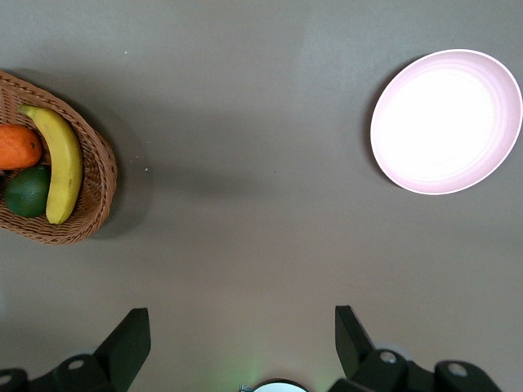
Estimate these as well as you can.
**Question:** Give the straight-line distance between the pink plate at (445, 126) and the tool tip.
A) 144 mm
B) 425 mm
C) 84 mm
D) 247 mm
**Answer:** B)

